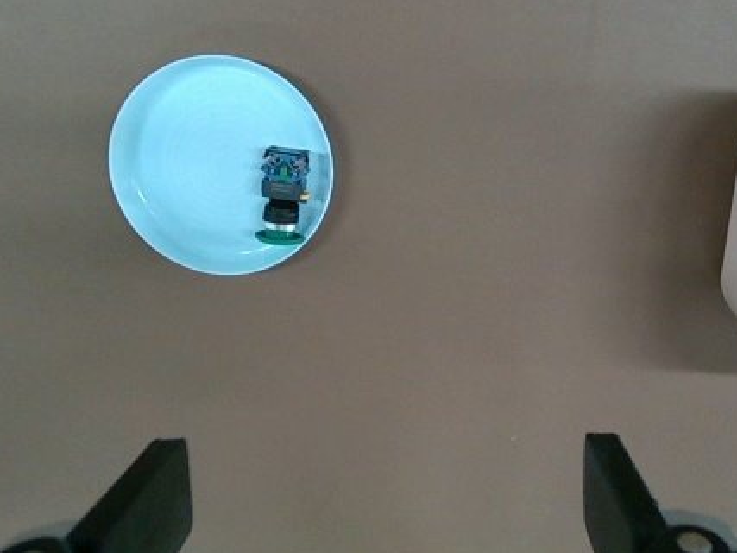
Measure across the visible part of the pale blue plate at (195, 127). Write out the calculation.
Physical size: about 18.5 cm
Edge pixels: (145, 240), (296, 89)
Apparent size = sqrt((296 - 145)^2 + (240 - 89)^2) = 214 px
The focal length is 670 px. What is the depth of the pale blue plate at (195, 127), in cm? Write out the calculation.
Distance = focal length * physical size / apparent size = 670 * 18.5 / 214 = 57.9 cm
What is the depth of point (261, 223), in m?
0.576
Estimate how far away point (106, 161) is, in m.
0.569
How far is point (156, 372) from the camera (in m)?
0.614
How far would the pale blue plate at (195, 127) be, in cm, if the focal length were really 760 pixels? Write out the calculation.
Distance = focal length * physical size / apparent size = 760 * 18.5 / 214 = 65.7 cm
